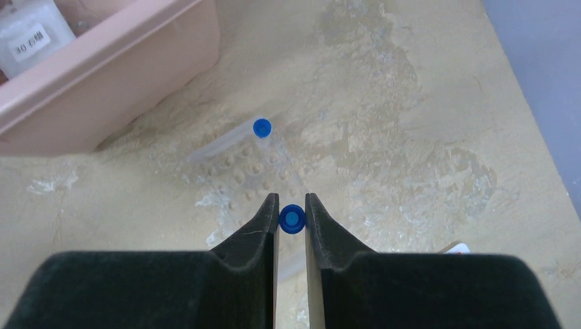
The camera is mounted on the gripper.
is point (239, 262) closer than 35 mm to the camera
No.
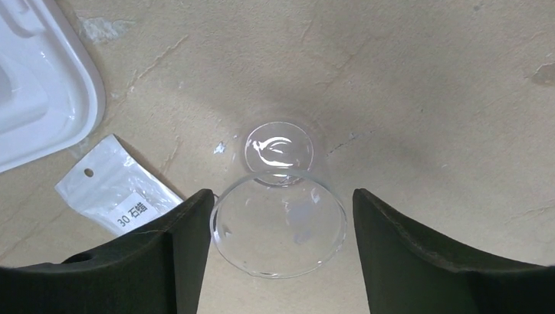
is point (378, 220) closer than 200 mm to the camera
Yes.
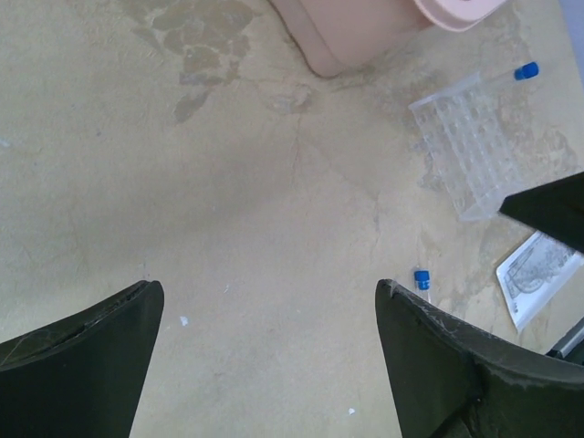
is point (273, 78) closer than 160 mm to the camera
No.
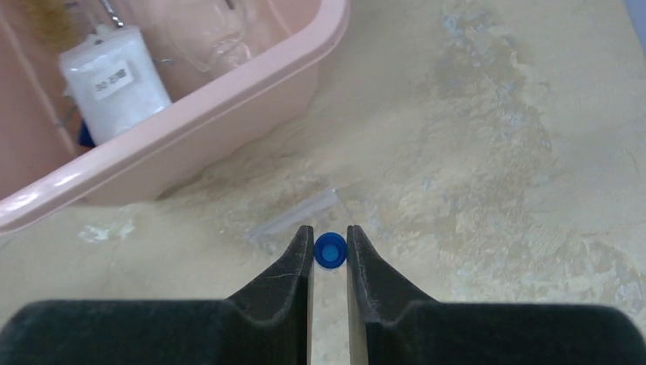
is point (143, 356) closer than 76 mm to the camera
Yes.
